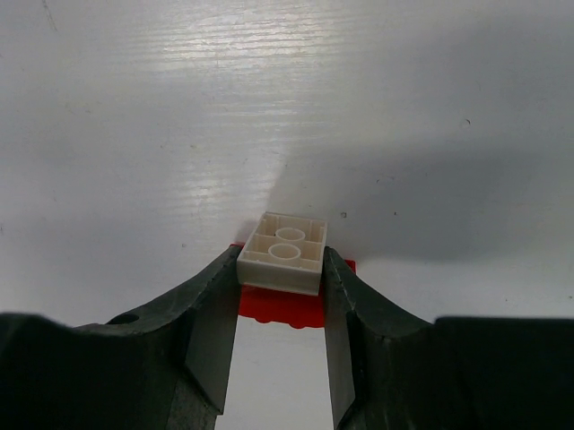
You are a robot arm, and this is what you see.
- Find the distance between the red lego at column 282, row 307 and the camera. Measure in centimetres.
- 14.5 cm
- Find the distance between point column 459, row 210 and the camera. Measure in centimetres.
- 14.7 cm
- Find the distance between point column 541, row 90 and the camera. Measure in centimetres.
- 12.4 cm
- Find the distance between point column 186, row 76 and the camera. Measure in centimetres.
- 14.7 cm
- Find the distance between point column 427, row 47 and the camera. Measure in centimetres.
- 12.6 cm
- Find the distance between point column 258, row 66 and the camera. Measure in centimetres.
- 14.0 cm
